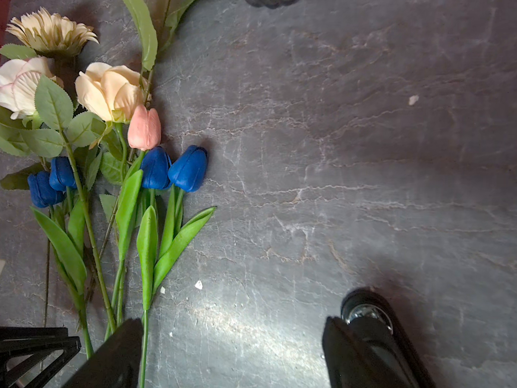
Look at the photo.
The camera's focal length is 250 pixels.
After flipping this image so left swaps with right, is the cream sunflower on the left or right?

Right.

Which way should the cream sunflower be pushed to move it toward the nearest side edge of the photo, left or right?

Left.

